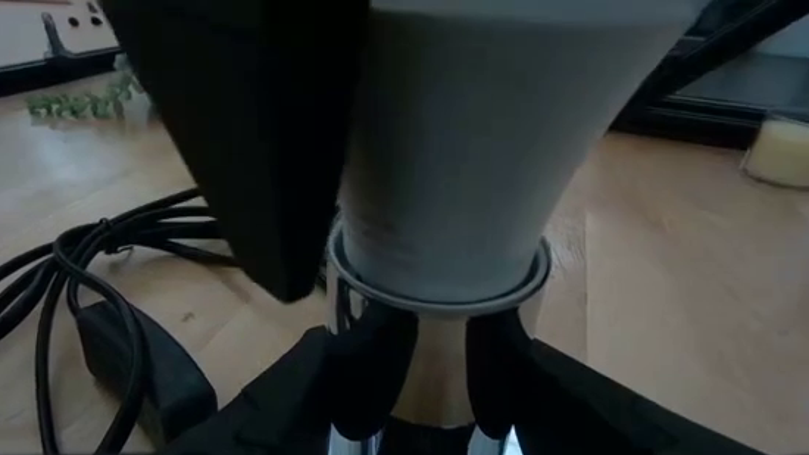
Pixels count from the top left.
The distance separating the chrome socket stem @ (427, 367) from the fingertips is 3.4 centimeters.
